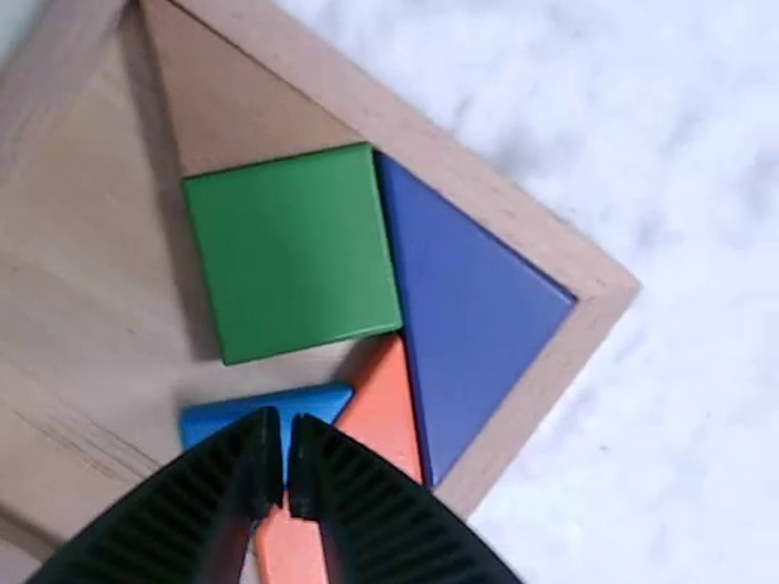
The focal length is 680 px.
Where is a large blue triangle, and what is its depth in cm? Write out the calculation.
Pixel: (472, 310)
Edges: (403, 321), (571, 295)
Span in pixels = sqrt((571 - 403)**2 + (321 - 295)**2) = 170 px
Actual span ~ 3.3 cm
Depth = focal length * actual span / span in pixels = 680 * 3.3 / 170 = 13.2 cm
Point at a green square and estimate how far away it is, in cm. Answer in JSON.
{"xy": [292, 250], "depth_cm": 12.4}
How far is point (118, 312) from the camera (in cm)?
13.1
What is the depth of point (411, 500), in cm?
10.1
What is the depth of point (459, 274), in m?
0.13
